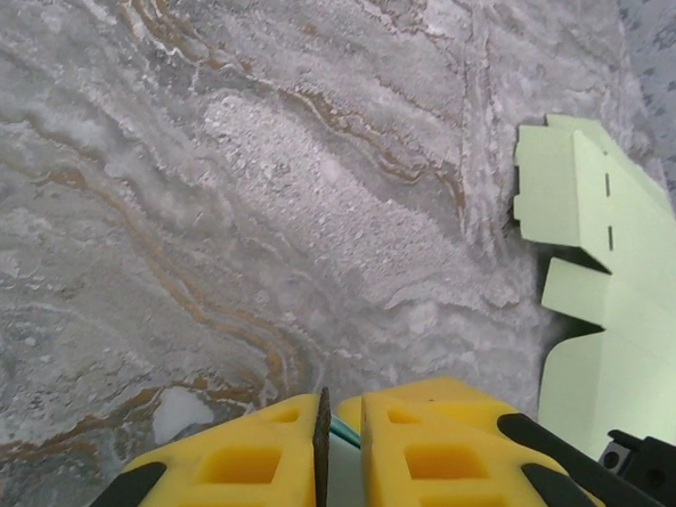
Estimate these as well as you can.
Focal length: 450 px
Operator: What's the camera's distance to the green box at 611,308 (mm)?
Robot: About 310 millimetres.
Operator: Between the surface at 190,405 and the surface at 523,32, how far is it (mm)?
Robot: Just about 375 millimetres.
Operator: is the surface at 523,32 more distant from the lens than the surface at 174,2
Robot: yes
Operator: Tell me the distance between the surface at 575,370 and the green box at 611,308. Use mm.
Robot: My estimate is 52 millimetres.
